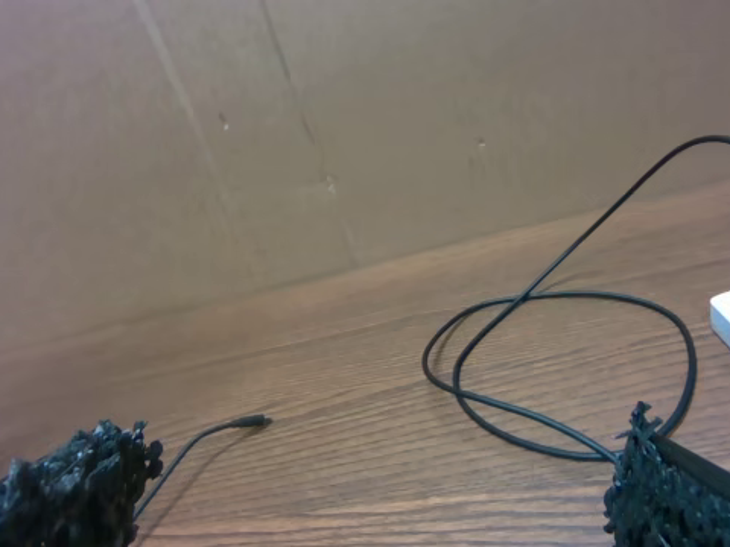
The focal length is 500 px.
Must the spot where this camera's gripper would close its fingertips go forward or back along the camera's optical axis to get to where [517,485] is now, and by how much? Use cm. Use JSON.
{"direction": "forward", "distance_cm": 19.5}

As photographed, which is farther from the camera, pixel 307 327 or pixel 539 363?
pixel 307 327

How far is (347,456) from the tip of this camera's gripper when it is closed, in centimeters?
28.2

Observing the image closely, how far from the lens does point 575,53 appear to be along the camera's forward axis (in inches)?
20.17

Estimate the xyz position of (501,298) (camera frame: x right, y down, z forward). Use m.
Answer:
(0.130, 0.024, 0.469)

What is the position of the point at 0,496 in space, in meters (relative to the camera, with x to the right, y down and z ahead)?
(-0.047, 0.029, 0.066)

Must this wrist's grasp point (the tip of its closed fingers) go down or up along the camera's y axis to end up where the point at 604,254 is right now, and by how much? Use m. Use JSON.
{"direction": "up", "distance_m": 0.053}

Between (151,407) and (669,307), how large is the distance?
49.5cm

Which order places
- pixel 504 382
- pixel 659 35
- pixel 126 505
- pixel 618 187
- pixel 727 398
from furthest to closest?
1. pixel 618 187
2. pixel 659 35
3. pixel 504 382
4. pixel 727 398
5. pixel 126 505

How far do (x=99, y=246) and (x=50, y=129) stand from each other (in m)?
0.165

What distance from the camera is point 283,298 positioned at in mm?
650

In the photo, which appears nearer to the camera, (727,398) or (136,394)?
(727,398)

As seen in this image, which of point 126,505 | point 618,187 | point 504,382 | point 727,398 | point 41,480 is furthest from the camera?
point 618,187

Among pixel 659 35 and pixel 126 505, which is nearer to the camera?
pixel 126 505

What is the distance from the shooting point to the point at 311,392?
445 mm

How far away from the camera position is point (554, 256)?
511 mm

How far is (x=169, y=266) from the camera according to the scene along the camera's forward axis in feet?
2.337

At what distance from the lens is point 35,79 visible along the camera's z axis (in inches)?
24.54

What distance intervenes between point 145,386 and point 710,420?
1.748 ft

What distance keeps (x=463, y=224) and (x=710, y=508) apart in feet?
1.836

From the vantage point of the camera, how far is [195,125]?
2.022 feet

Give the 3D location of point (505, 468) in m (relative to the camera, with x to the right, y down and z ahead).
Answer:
(0.087, 0.121, 0.302)

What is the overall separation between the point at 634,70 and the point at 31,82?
2.340 ft

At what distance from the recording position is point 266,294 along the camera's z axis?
0.686m

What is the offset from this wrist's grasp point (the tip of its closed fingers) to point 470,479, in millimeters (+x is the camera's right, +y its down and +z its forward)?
(62, 94, 210)

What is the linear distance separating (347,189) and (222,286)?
0.238 metres

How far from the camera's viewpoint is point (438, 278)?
21.79 inches
